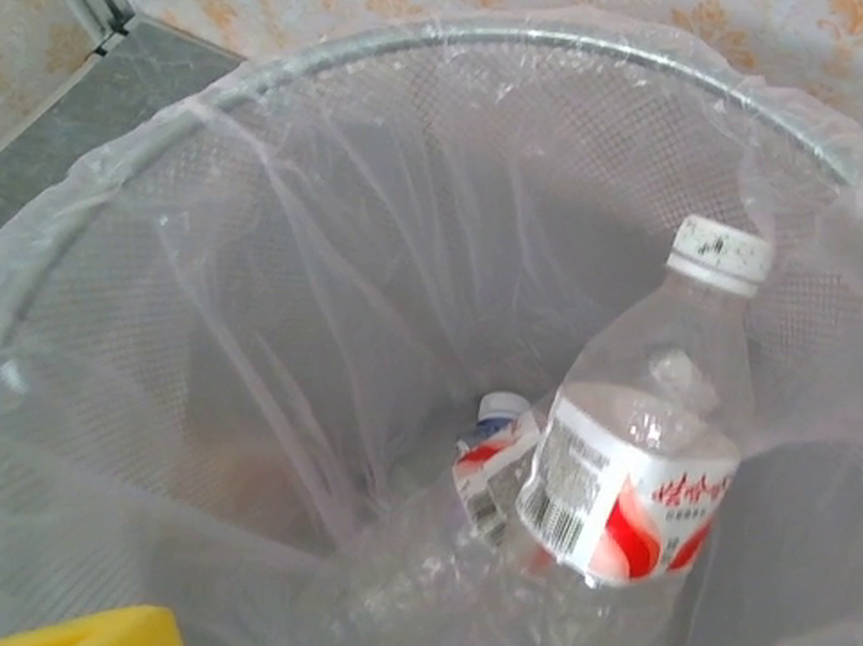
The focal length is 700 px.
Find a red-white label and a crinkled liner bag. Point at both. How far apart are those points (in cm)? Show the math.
Red-white label: pixel (620, 512), depth ≈ 22.8 cm
Crinkled liner bag: pixel (385, 229), depth ≈ 28.3 cm
Offset in the image plane ≈ 13.6 cm
Depth offset = 28.3 - 22.8 = 5.5 cm
Total distance = √(offset in the image plane² + depth offset²) = √(13.6² + 5.5²) = 14.7 cm
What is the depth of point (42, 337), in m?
0.194
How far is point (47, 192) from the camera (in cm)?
19.7
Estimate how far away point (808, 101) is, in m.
0.210
